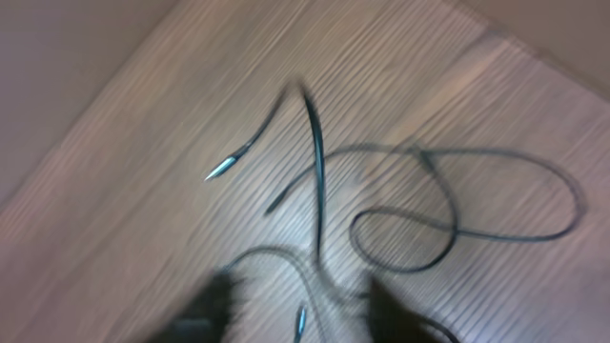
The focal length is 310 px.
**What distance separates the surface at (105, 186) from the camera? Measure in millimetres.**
441

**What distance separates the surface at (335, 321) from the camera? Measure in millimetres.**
371

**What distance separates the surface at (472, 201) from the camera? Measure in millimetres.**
364

